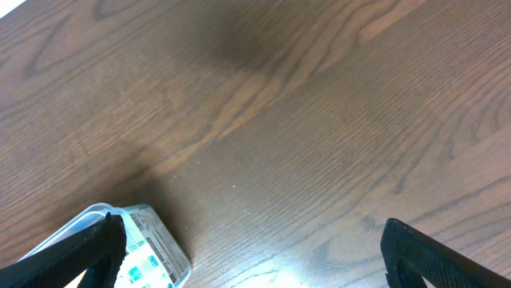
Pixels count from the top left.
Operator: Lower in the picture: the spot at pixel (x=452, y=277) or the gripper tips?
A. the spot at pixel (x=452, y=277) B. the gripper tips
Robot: A
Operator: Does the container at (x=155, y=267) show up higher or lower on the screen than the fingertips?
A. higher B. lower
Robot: B
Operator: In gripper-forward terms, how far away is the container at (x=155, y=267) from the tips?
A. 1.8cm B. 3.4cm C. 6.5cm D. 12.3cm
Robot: D
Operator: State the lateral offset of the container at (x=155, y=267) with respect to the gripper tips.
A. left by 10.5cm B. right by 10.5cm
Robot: A
